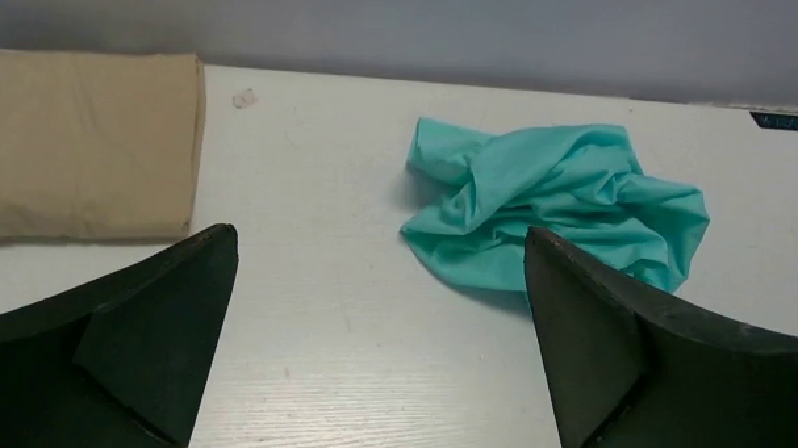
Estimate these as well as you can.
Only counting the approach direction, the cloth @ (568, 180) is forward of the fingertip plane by 0.199 meters.
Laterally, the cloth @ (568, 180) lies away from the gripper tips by 0.151 meters to the right.
